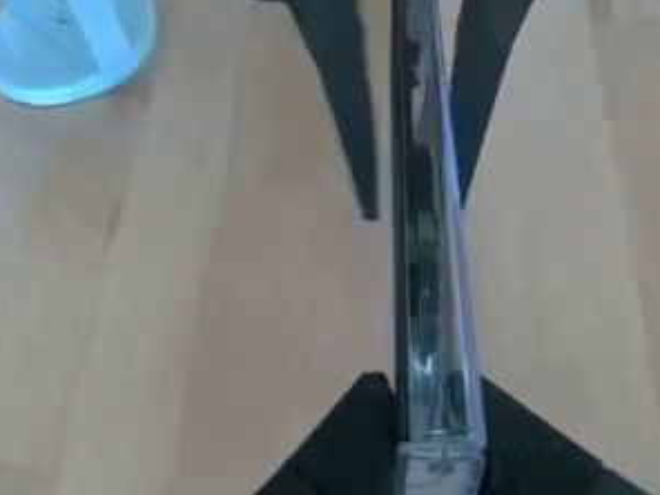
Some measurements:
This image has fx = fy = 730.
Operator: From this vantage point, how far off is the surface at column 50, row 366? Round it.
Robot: 0.31 metres
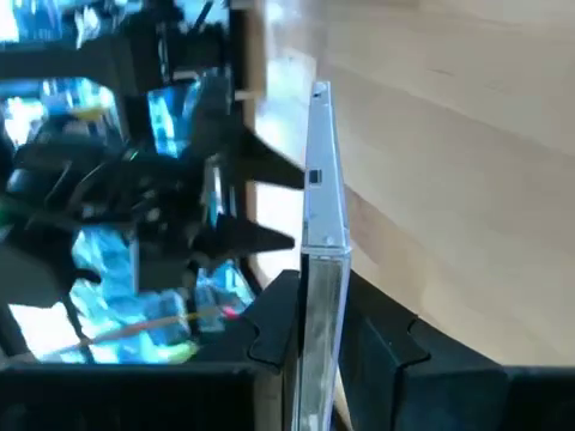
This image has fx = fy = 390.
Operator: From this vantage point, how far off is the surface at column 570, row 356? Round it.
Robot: 0.19 metres
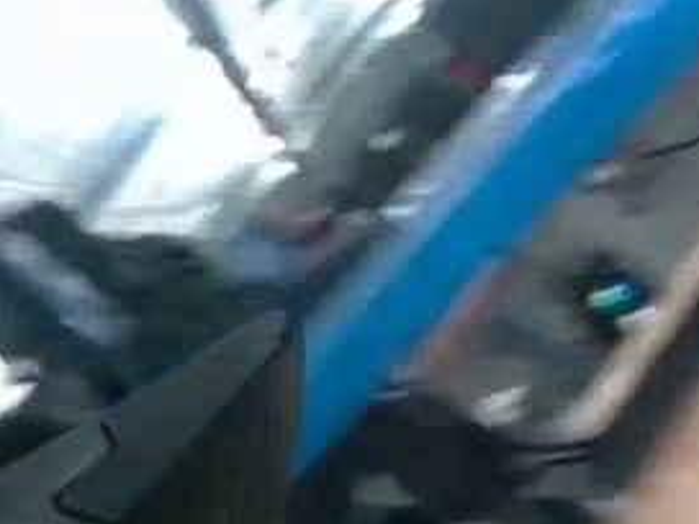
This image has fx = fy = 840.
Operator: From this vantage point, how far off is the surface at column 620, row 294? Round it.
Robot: 2.50 metres
